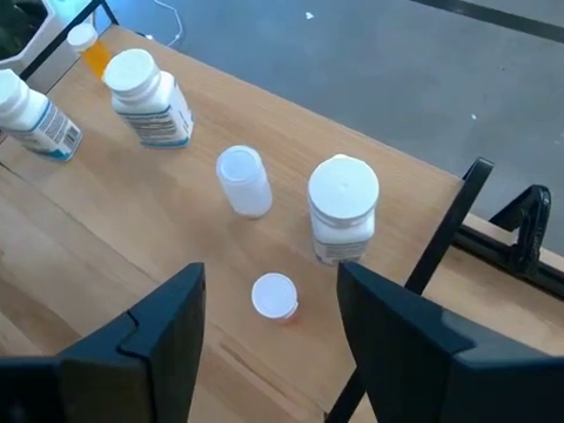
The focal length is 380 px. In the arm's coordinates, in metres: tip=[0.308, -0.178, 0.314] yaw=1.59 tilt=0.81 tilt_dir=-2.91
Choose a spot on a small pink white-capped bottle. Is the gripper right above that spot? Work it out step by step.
Small pink white-capped bottle: pixel (274, 297)
Spot straight below the gripper: (314, 341)
Error right in the image ~ -0.019 m
Error up in the image ~ 0.019 m
Image right, in the arm's axes = (cos(yaw), sin(yaw)) = (cos(1.59), sin(1.59)) = (-0.019, 1.000)
Image up, in the arm's axes = (-sin(yaw), cos(yaw)) = (-1.000, -0.019)
Move = error right * image right + error up * image up = -0.019 * (-0.019, 1.000) + 0.019 * (-1.000, -0.019) = (-0.019, -0.019) m
Target = tip + move = (0.308, -0.178) + (-0.019, -0.019) = (0.289, -0.197) m
Distance to move = sqrt((-0.019)**2 + (-0.019)**2) = 0.027 m
Lined up (within 0.02 m)? 0.027 >= 0.02, so no
